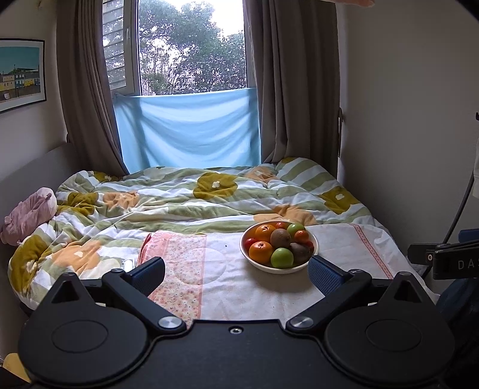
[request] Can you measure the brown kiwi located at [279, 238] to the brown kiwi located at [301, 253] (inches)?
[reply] 2.6 inches.
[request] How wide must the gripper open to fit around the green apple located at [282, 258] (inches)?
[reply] 2.0 inches.
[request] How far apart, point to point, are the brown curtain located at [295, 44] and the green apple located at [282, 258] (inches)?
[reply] 55.7 inches.
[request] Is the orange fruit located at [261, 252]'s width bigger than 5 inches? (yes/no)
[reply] No.
